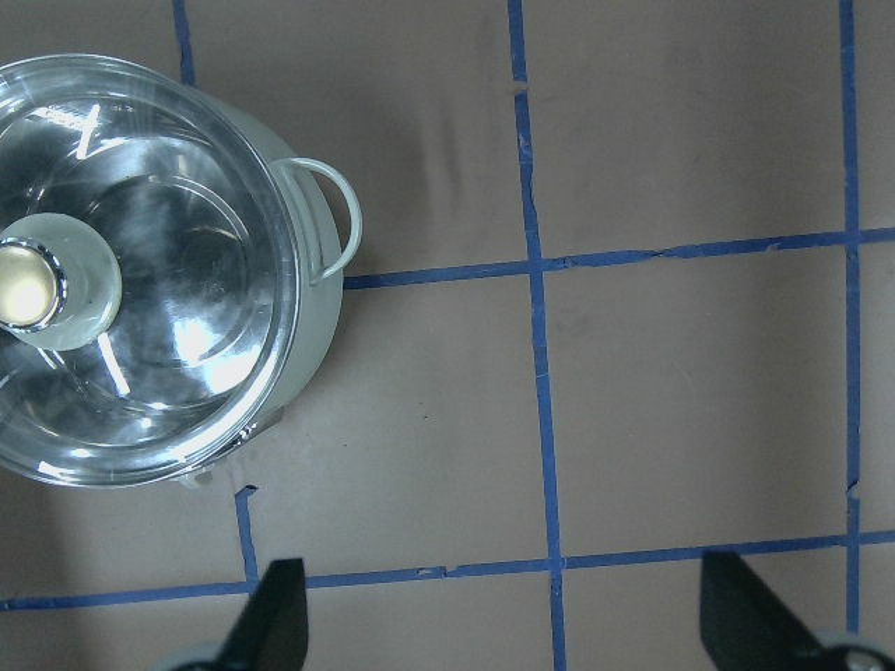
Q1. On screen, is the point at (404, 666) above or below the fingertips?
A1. below

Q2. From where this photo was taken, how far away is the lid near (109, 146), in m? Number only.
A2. 0.429

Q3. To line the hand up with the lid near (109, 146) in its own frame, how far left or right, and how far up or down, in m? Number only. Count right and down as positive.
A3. [-0.238, -0.152]

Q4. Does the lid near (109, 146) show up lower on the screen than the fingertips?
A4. no

